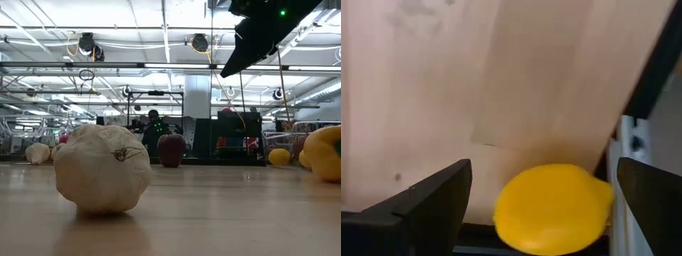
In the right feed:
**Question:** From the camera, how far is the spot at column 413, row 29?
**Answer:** I'd say 11.6 centimeters.

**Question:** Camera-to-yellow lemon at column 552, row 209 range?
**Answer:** I'd say 12.8 centimeters.

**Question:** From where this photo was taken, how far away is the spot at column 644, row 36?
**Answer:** Close to 12.6 centimeters.

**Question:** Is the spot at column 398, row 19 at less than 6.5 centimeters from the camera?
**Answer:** no

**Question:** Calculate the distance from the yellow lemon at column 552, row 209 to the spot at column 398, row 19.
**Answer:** roughly 12.6 centimeters

